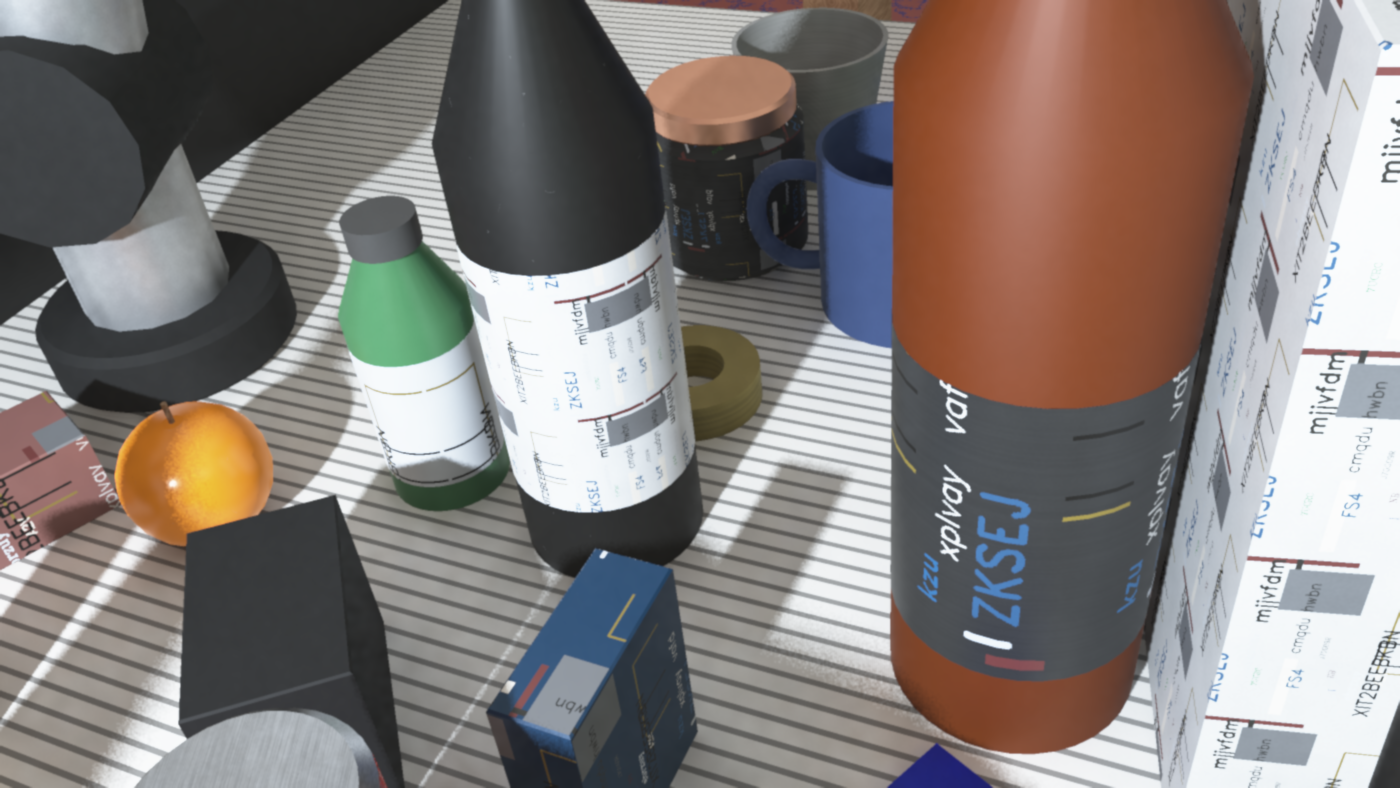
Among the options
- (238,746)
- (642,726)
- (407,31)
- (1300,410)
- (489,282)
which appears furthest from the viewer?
(407,31)

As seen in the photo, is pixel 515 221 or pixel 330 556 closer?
pixel 515 221

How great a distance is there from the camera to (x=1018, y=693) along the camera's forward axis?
407 mm

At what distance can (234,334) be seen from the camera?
2.046 ft

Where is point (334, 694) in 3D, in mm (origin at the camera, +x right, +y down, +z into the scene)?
(-116, 95, 392)

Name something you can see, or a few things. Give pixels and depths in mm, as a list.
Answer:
- jar (723, 160): 619 mm

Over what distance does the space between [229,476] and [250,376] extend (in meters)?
0.138

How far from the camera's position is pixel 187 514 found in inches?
20.20

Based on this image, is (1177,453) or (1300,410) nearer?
(1300,410)

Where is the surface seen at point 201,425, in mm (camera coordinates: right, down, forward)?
(-210, 13, 521)

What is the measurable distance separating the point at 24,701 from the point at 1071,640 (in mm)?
397

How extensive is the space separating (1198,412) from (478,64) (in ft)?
0.809

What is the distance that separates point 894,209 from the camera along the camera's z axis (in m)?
0.341

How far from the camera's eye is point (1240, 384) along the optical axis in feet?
1.064

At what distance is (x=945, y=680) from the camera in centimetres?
41.9

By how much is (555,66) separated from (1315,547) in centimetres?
25.3

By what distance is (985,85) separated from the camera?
0.948 ft

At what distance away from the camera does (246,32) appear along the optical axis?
0.837m
